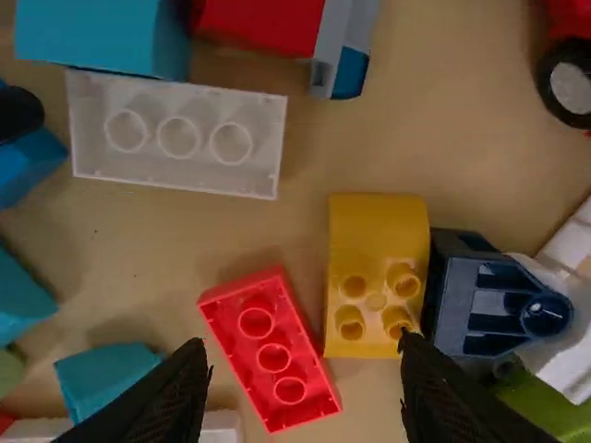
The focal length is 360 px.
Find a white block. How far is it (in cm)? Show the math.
Position in the image: (152, 133)
Endpoints: (70, 122), (281, 148)
Size in the image = √((281 - 70)² + (148 - 122)²) = 213 px
Actual size ≈ 6.4 cm
Depth = focal length · actual size / size in the image = 360 · 6.4 / 213 = 10.8 cm
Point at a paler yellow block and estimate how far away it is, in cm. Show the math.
Position in the image: (380, 237)
Endpoints: (374, 357), (381, 194)
Size in the image = √((381 - 374)² + (357 - 194)²) = 163 px
Actual size ≈ 5.7 cm
Depth = focal length · actual size / size in the image = 360 · 5.7 / 163 = 12.6 cm
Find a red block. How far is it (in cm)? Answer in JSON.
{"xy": [259, 328], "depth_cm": 13.3}
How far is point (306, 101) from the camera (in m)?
0.120
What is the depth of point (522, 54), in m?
0.115
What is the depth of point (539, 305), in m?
0.105
